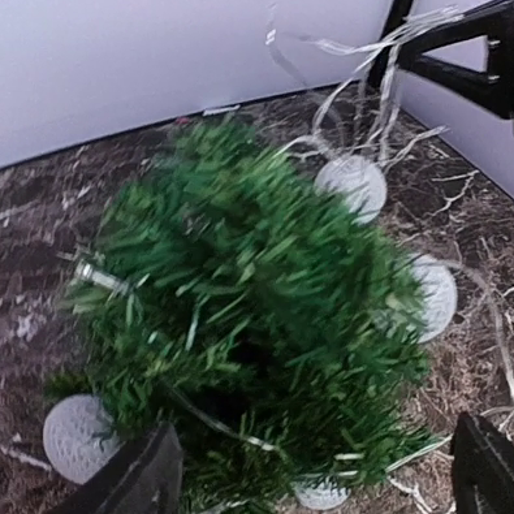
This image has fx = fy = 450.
[request] If the column index for the foliage at <241, 324> were accidentally copied from the white ball at <78, 453>, would it be too small or too large, with columns numbered left to right?
[reply] too small
[request] For someone standing in front of the camera and facing it, is the white ball at <78, 453> to their left or right?
[reply] right
